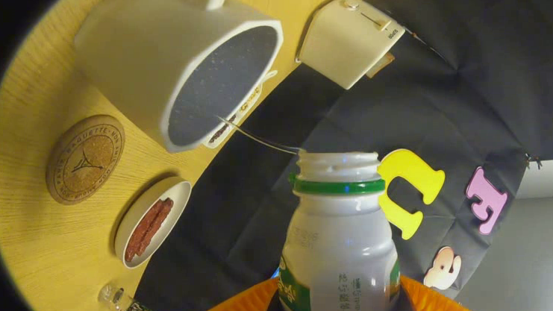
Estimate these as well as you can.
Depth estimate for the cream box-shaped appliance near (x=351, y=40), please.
The cream box-shaped appliance near (x=351, y=40) sits about 15.2 in away.

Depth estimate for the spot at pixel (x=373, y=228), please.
The spot at pixel (x=373, y=228) sits about 3.5 in away.

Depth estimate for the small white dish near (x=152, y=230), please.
The small white dish near (x=152, y=230) sits about 15.4 in away.

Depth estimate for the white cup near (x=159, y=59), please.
The white cup near (x=159, y=59) sits about 2.7 in away.

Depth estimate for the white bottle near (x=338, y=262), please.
The white bottle near (x=338, y=262) sits about 3.3 in away.

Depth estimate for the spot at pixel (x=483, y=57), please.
The spot at pixel (x=483, y=57) sits about 27.2 in away.

